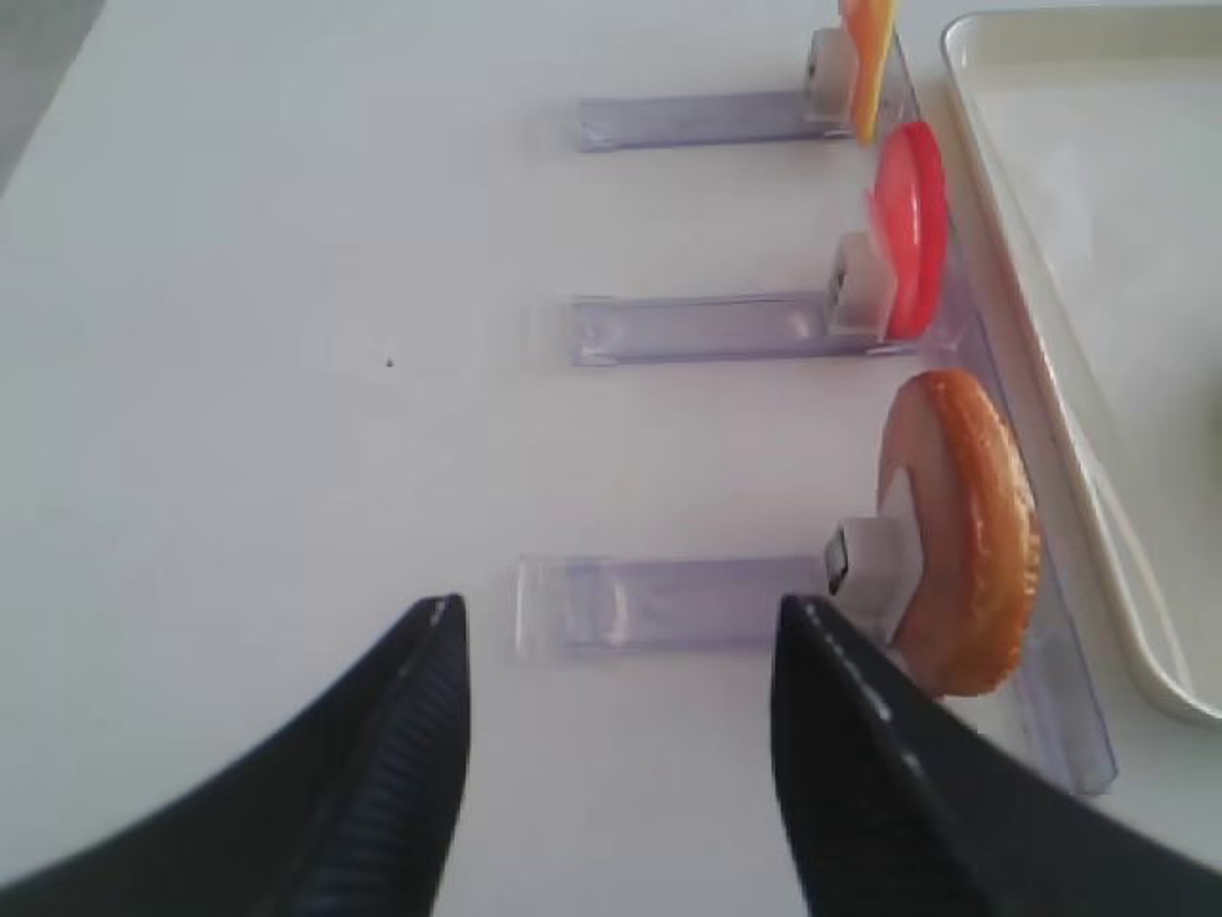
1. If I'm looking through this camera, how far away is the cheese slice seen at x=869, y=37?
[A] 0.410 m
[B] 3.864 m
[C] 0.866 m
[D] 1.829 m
[A] 0.410 m
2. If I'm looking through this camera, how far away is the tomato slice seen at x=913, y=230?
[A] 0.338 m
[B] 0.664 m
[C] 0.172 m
[A] 0.338 m
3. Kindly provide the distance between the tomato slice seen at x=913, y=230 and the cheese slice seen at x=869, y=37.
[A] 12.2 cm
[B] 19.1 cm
[A] 12.2 cm
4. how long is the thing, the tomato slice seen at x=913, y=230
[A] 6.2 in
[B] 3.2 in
[B] 3.2 in
